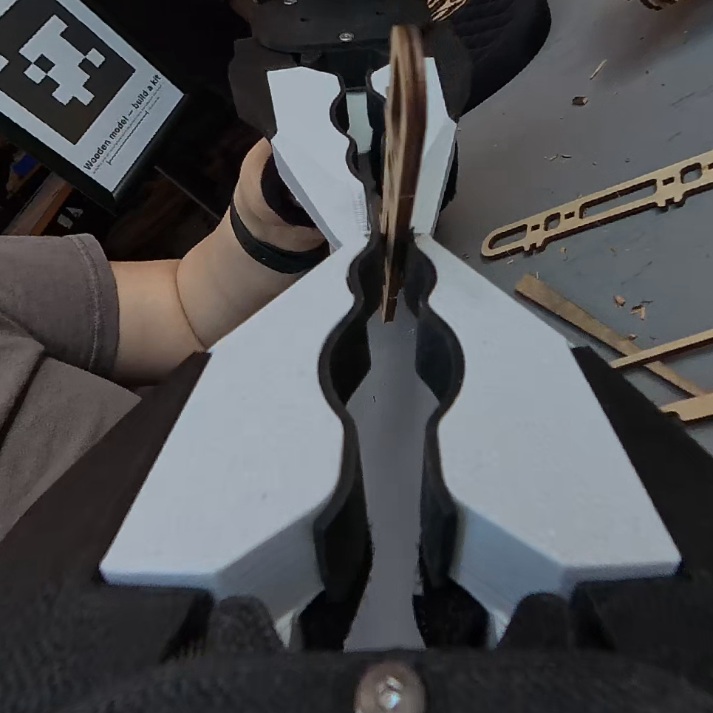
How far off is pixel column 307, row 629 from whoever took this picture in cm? 21.4 cm
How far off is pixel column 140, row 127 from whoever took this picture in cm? 84.2 cm
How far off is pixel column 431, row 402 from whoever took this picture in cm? 24.7 cm
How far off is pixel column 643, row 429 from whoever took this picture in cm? 8.0 cm
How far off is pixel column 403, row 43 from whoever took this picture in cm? 10.7 cm
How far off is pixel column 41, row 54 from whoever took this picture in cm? 75.6 cm
